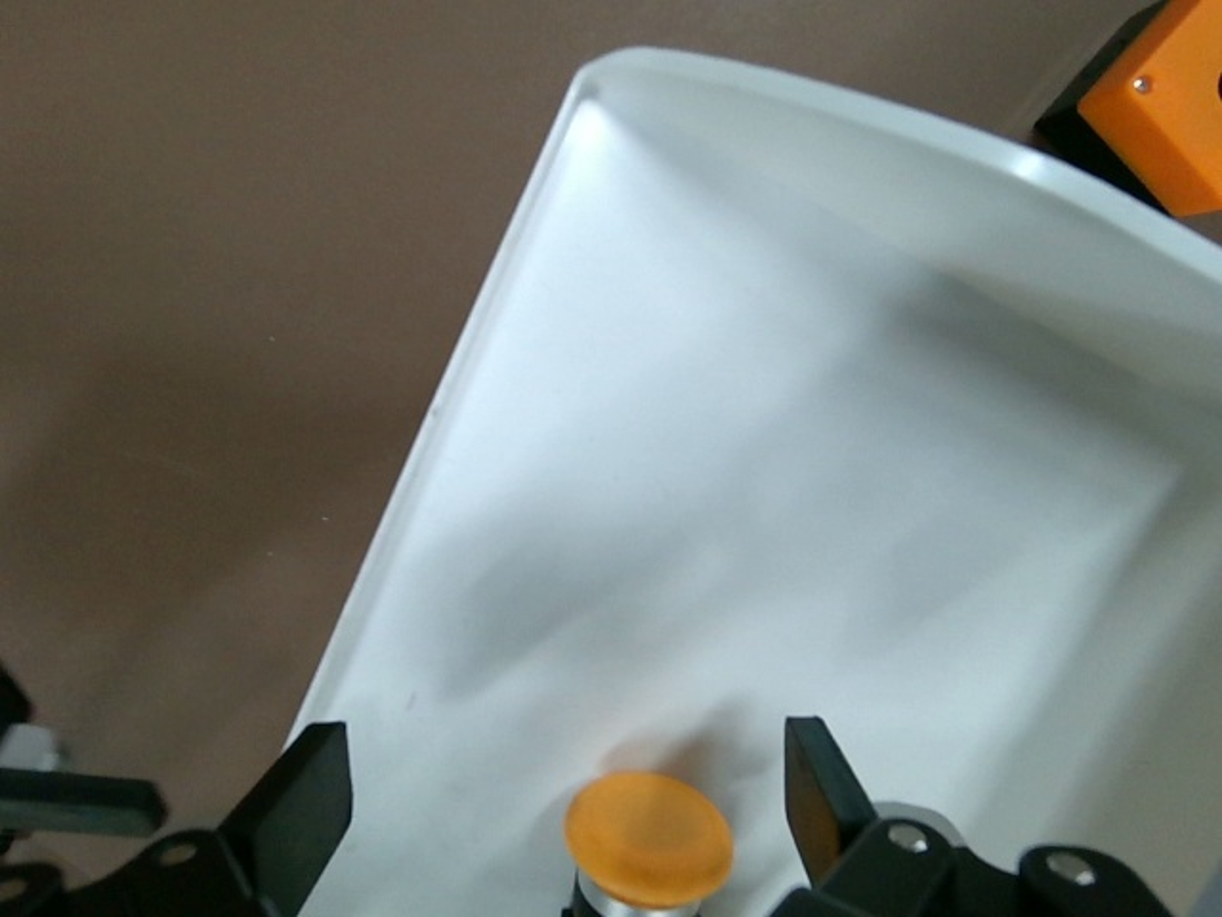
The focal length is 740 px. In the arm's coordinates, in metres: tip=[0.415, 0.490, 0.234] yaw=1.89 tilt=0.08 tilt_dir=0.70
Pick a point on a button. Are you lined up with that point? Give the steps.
Button: pixel (646, 839)
Going straight down, the gripper lands at: (569, 686)
Offset right in the image ≈ 0.017 m
Offset up in the image ≈ -0.023 m
Image right, in the arm's axes = (cos(yaw), sin(yaw)) = (cos(1.89), sin(1.89)) = (-0.314, 0.949)
Image up, in the arm's axes = (-sin(yaw), cos(yaw)) = (-0.949, -0.314)
Move = offset right · image right + offset up · image up = 0.017 · (-0.314, 0.949) + (-0.023) · (-0.949, -0.314) = (0.016, 0.023) m
Target = tip + move = (0.415, 0.490) + (0.016, 0.023) = (0.431, 0.513) m
Distance to move = √(0.016² + 0.023²) = 0.028 m
Lined up (within 0.02 m)? 0.028 ≥ 0.02, so no
